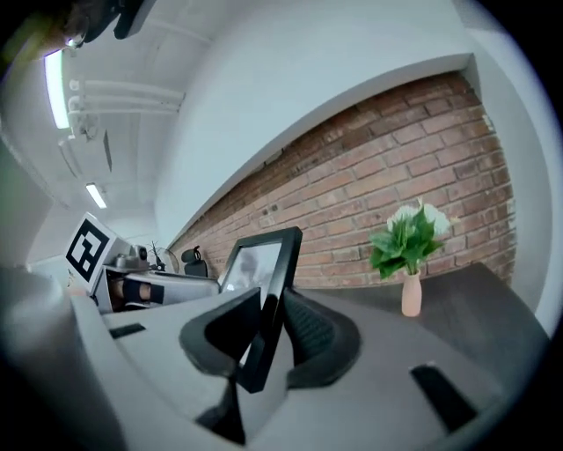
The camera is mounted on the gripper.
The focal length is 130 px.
Q1. Where along the depth axis is the spot at pixel [327, 107], counting from the camera? Round it. Tell me briefly.
A1. Approximately 13 inches.

Q2. Can you tell how far the spot at pixel [356, 180] is from the camera? Round it. Tell me briefly.
A2. Estimated at 17 inches.

Q3. Tell which is farther away: the spot at pixel [379, 205] or the spot at pixel [208, 221]. Tell me briefly.
A3. It's the spot at pixel [208, 221].

Q4. How far back from the lens is the spot at pixel [325, 145]? Round it. Tell me briefly.
A4. It's roughly 19 inches from the lens.

Q5. Can you tell me whether the spot at pixel [186, 134] or the spot at pixel [153, 251] is closer to the camera? Tell me briefly.
A5. The spot at pixel [186, 134] is the nearer one.

Q6. Judging from the image, how far is the spot at pixel [379, 205] from the spot at pixel [186, 134]? Round it. Tell me briefly.
A6. About 62 inches, straight-line.

Q7. How long would a straight line from the spot at pixel [325, 145] to the spot at pixel [208, 221] be? Round it. Tell me briefly.
A7. That's roughly 45 inches.

